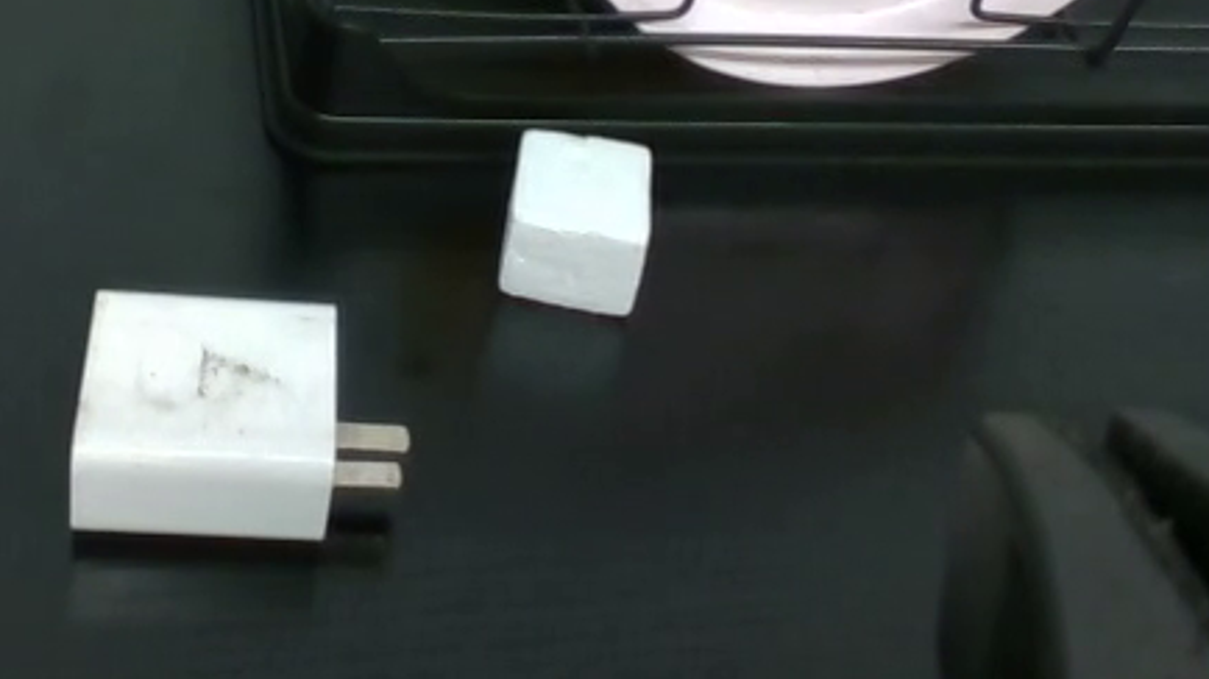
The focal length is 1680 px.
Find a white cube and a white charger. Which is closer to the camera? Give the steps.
White cube: pixel (583, 193), depth ≈ 42.1 cm
White charger: pixel (210, 435), depth ≈ 34.2 cm
Compare the depths: 34.2 < 42.1
Closer: white charger
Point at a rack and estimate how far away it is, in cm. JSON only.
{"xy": [433, 26], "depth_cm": 48.7}
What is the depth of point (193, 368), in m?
0.353
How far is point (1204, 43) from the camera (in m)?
0.537
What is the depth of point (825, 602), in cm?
36.5
